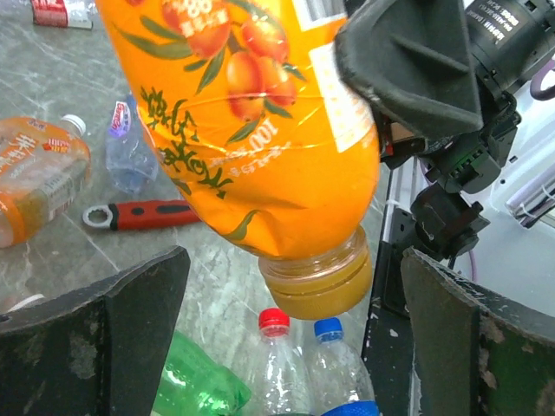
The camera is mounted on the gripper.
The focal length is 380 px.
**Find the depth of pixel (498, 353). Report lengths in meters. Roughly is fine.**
0.07 m.

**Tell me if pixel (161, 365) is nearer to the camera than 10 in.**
Yes.

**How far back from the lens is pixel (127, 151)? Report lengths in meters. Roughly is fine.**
0.51 m.

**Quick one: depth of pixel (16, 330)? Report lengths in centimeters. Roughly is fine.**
7 cm.

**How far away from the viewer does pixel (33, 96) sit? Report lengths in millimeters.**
538 mm.

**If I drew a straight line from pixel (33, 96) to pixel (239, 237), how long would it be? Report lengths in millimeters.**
556 mm.

